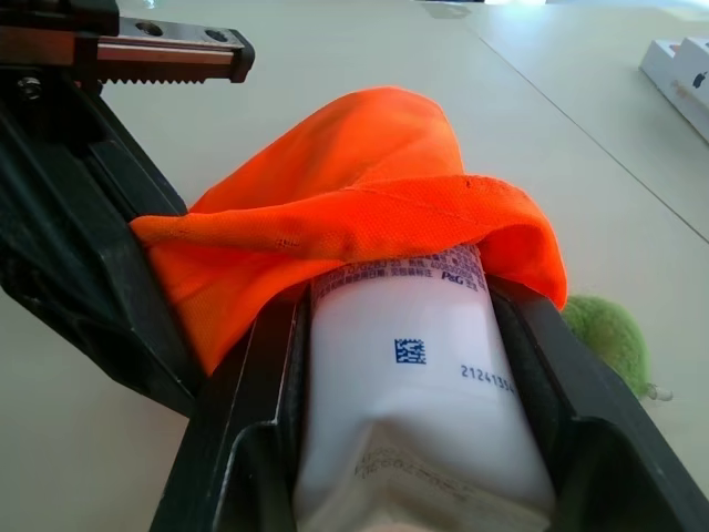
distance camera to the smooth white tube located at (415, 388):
58 mm
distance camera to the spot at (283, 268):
76 mm
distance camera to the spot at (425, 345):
61 mm
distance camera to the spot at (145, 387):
79 mm
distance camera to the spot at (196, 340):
80 mm
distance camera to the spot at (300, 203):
75 mm
